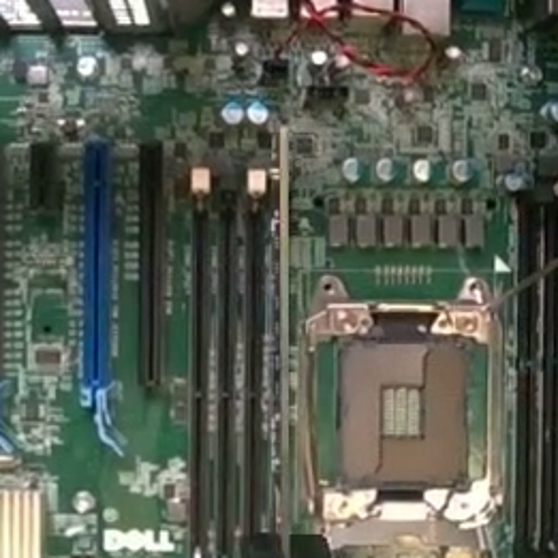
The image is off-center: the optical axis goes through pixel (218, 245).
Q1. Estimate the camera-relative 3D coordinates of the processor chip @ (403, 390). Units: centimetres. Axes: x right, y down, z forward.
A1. (7.0, 5.5, 32.1)

